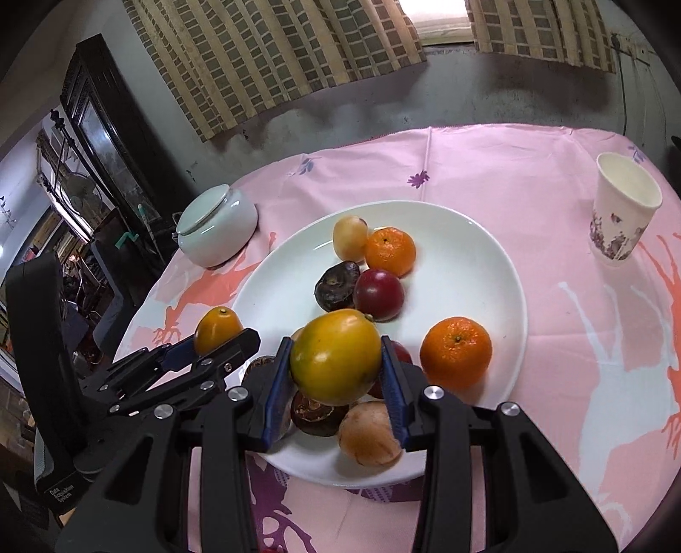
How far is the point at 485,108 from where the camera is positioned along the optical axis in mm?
605

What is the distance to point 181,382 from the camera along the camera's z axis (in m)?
0.10

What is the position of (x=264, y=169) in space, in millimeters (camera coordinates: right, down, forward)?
(-158, -234, 517)

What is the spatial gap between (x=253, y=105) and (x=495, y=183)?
2.936 feet

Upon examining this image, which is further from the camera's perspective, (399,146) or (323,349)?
(399,146)

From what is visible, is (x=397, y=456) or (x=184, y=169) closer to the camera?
(x=397, y=456)

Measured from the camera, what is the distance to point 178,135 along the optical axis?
0.99m

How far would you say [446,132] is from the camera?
1.137 feet

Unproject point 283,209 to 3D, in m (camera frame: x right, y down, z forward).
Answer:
(-0.082, -0.103, 0.383)

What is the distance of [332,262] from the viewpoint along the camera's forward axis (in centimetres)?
27.0

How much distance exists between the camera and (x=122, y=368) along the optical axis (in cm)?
12.5

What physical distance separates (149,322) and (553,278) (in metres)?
0.54

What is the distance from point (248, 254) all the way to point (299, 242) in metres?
0.11

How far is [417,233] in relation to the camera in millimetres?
238

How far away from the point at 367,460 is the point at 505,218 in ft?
0.79

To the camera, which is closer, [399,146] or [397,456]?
[397,456]

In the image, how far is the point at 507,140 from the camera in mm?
281
